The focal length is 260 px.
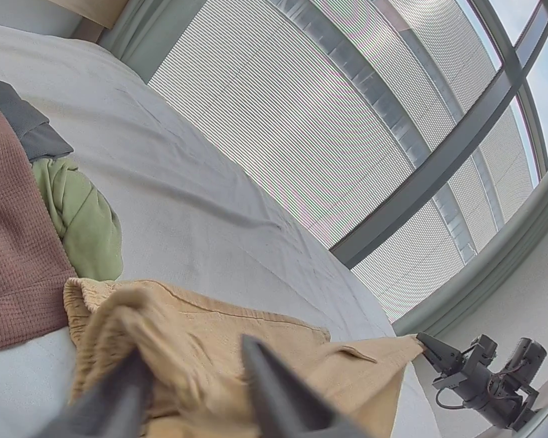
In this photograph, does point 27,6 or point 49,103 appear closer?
point 49,103

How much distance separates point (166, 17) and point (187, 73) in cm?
25.2

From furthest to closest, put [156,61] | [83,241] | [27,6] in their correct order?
[156,61] > [27,6] > [83,241]

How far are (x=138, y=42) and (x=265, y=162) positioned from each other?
0.753m

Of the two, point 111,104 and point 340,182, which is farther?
point 340,182

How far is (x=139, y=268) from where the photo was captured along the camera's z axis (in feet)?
0.775

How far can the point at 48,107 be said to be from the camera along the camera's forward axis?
25.2 cm

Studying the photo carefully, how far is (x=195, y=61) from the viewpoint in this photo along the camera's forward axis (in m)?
0.946

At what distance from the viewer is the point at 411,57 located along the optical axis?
109.7cm

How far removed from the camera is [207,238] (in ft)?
1.285

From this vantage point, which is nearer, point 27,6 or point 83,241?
point 83,241

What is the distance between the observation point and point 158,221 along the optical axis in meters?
0.317

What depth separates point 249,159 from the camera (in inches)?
46.68

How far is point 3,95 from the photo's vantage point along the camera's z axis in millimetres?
130

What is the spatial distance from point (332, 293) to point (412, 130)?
103.0 centimetres

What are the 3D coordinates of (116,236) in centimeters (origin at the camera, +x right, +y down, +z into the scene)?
(-12.8, 1.6, 18.7)

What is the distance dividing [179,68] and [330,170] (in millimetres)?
848

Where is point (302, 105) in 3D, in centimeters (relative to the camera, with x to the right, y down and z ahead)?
(14.5, -50.2, 113.6)

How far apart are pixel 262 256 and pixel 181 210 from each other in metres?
0.205

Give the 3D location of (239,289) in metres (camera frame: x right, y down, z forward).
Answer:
(-0.047, 0.101, 0.368)

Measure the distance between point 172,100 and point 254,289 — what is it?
93.3 cm

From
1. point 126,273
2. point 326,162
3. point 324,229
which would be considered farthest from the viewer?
point 324,229

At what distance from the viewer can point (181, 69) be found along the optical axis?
944 mm
